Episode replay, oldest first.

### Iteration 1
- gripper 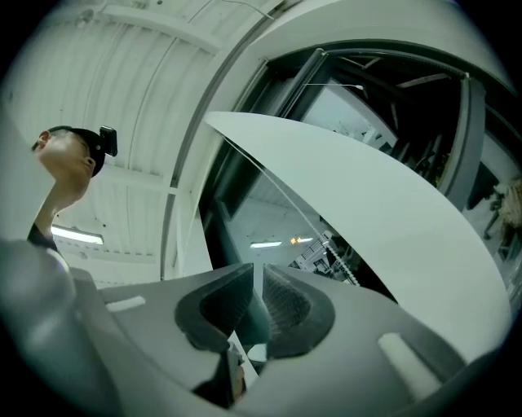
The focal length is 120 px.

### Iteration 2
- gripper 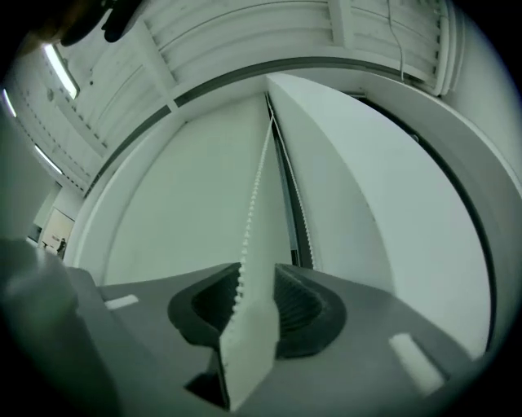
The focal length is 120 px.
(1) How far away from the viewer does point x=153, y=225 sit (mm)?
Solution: 284 millimetres.
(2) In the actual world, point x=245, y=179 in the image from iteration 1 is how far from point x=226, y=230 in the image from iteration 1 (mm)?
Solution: 550 millimetres.
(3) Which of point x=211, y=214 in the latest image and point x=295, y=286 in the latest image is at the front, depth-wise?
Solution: Point x=295, y=286 in the latest image.
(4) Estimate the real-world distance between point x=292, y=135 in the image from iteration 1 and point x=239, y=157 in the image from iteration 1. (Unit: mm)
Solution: 1201 millimetres.
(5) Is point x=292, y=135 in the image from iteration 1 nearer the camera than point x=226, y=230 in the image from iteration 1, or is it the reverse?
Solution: Point x=292, y=135 in the image from iteration 1.
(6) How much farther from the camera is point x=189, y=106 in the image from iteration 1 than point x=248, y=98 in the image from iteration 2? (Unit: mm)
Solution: 131 millimetres.
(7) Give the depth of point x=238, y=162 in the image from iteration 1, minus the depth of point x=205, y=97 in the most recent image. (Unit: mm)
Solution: 522 millimetres.
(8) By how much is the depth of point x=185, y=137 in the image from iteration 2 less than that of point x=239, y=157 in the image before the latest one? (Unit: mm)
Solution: 639 millimetres.
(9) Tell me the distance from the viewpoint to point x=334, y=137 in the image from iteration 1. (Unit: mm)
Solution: 112 millimetres.
